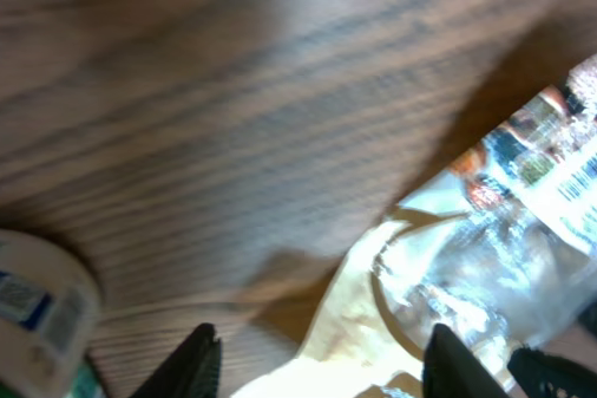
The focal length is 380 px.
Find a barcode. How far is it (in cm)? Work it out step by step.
Position in the image: (66, 313)
Edges: (50, 314), (76, 326)
Span in pixels = sqrt((76 - 50)**2 + (326 - 314)**2) = 29 px
Physical span ~ 1.1 cm
Distance = focal length * physical span / span in pixels = 380 * 1.1 / 29 = 14.4 cm
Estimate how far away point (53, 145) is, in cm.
13.8
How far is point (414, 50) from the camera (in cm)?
13.6
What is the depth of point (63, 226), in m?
0.155
